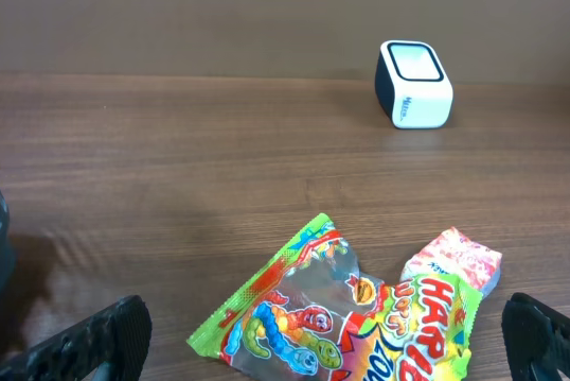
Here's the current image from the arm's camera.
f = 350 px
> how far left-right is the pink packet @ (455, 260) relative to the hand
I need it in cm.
right by 10.2
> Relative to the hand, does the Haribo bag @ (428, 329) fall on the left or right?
right
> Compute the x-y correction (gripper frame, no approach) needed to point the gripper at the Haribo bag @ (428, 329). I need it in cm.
right by 5.9, then down by 8.9
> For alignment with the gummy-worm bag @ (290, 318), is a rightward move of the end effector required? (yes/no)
no
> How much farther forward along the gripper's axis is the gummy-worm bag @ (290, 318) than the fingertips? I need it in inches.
3.2
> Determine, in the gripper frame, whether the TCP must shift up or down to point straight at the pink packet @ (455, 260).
down
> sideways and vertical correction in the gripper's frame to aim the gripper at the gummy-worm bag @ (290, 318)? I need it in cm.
left by 2.2, then down by 8.8
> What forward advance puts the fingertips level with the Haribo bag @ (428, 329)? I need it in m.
0.075
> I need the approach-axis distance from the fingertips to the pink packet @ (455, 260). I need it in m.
0.153
